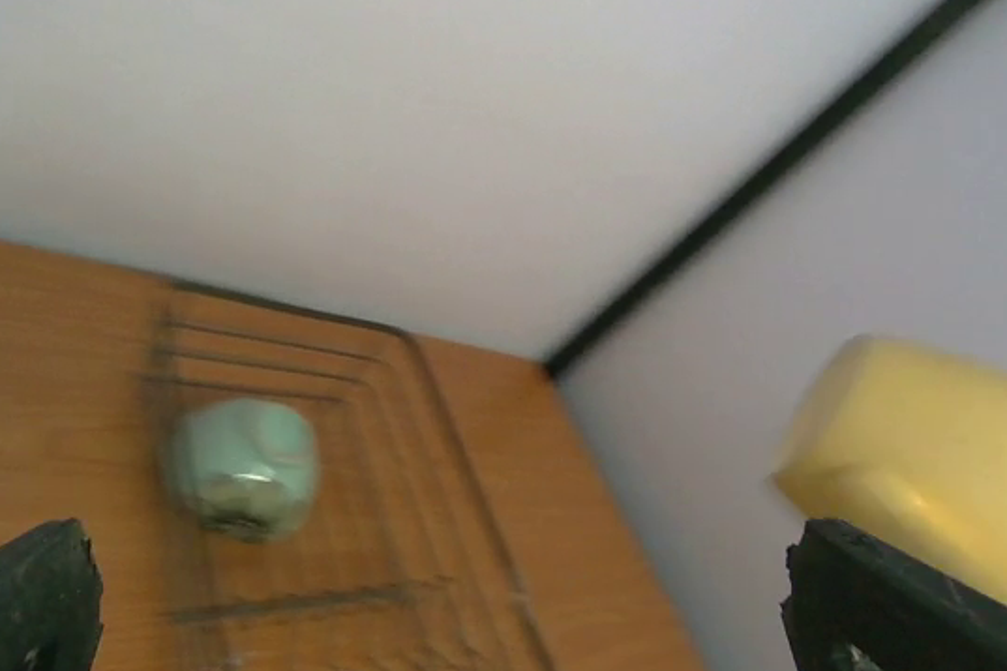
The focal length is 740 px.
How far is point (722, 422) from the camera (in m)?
0.91
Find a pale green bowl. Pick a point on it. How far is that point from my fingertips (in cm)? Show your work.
Where the fingertips would meet: at (437, 564), depth ≈ 9.5 cm
Pale green bowl: at (242, 467), depth ≈ 51.6 cm
Forward = object depth - fingertip depth = 51.6 - 9.5 = 42.1 cm
Right of the fingertips ≈ -13.1 cm
Down from the fingertips ≈ 8.6 cm
Distance = √(forward² + right² + down²) = √(42.1² + (-13.1)² + 8.6²) = 44.9 cm
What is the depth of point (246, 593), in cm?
52.9
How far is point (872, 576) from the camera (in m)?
0.07
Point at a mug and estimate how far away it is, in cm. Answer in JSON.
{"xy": [931, 454], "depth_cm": 19.8}
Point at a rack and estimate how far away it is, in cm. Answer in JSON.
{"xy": [396, 595], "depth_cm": 61.5}
